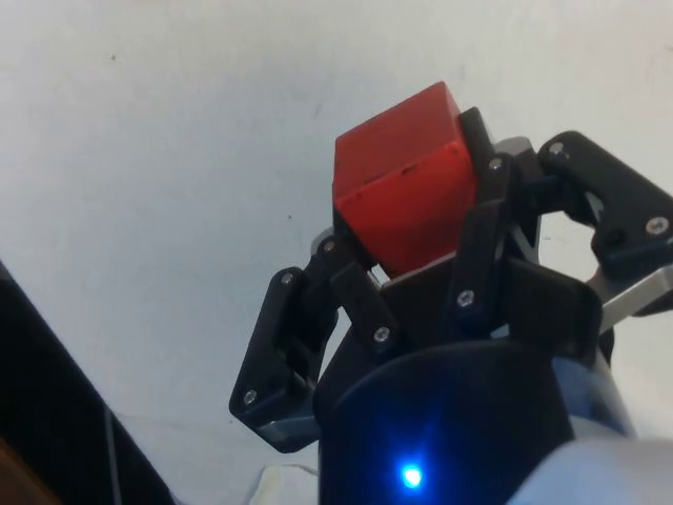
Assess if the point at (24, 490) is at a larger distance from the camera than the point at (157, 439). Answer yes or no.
yes
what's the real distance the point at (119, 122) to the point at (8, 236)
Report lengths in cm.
15.8
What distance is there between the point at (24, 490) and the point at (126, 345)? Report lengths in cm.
42.2
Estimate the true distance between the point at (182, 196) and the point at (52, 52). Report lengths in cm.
13.2
